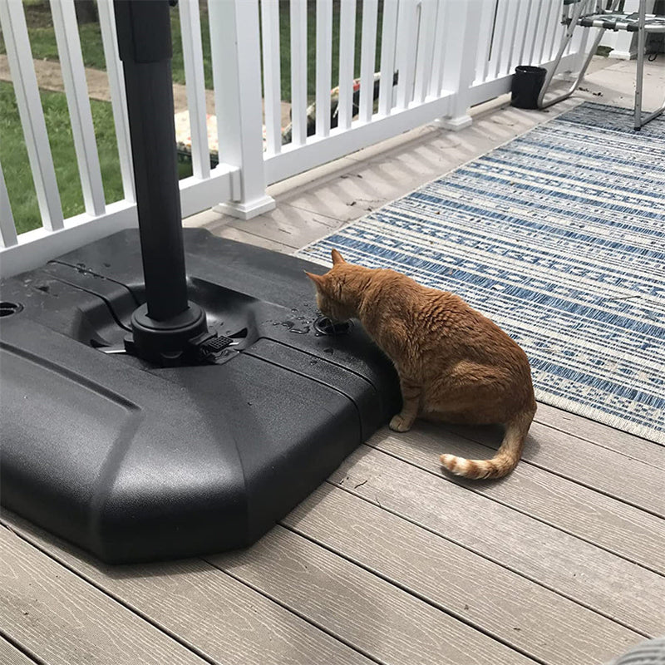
Operator: What's the depth of the orange tabby cat in this frame? Roughly is fine. Reply in plain English.
Robot: 1.7 meters or so.
Operator: Which of the spot at pixel column 229, row 265 and the spot at pixel column 199, row 568 is the camera farther from? Reply in plain English.
Robot: The spot at pixel column 229, row 265 sits farther back.
Operator: What depth does the camera see the spot at pixel column 627, row 233 at? Roughly is fine. Reply in plain English.
Robot: Approximately 2.5 meters.
